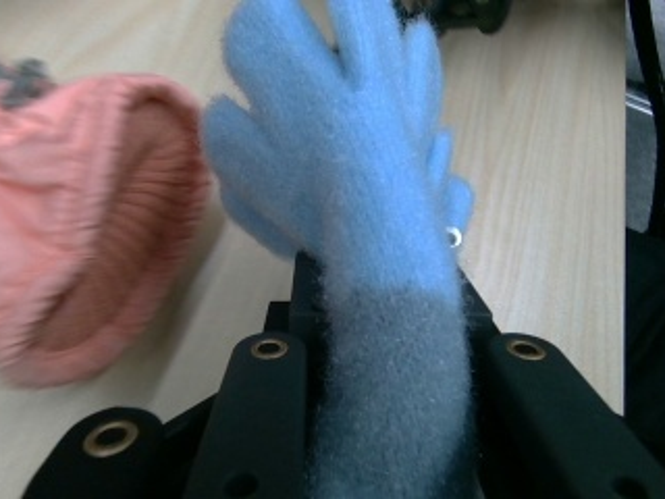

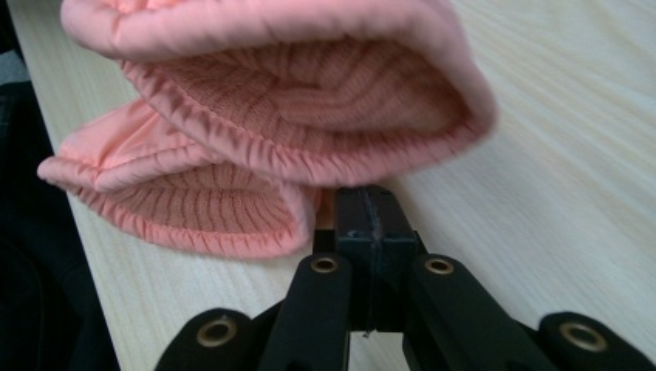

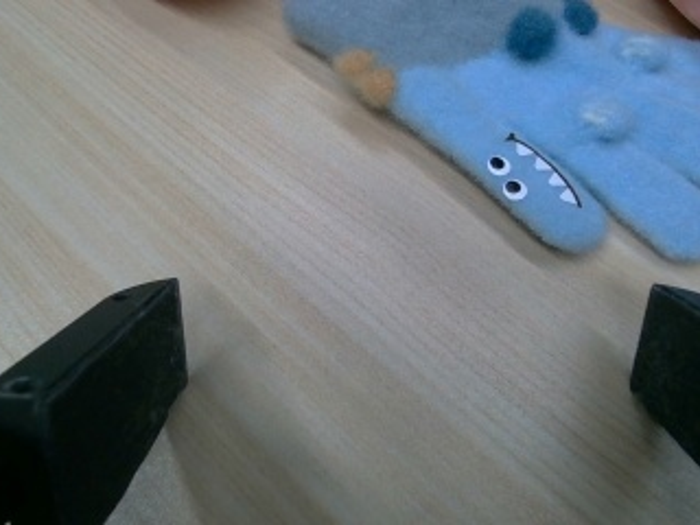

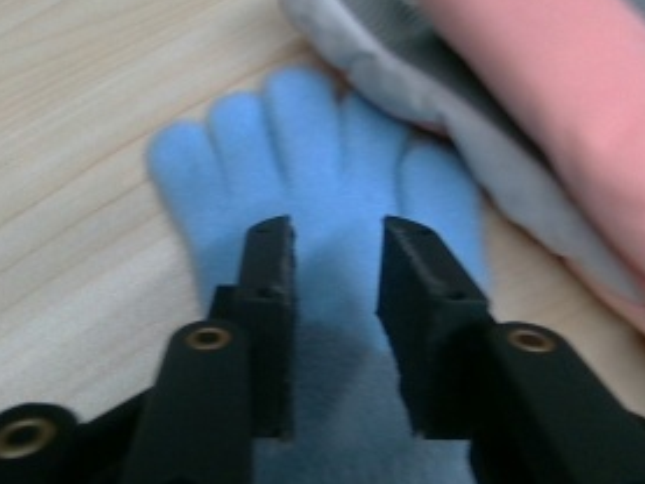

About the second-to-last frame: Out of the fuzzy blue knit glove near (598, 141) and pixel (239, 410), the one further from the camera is the fuzzy blue knit glove near (598, 141).
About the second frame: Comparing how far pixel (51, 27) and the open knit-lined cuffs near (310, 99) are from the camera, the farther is pixel (51, 27).
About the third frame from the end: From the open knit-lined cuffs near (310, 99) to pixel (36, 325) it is 26 cm.
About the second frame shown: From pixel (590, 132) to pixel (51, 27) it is 32 cm.
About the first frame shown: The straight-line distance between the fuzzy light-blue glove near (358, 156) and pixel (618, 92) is 24 cm.
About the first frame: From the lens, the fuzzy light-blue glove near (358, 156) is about 8 cm away.
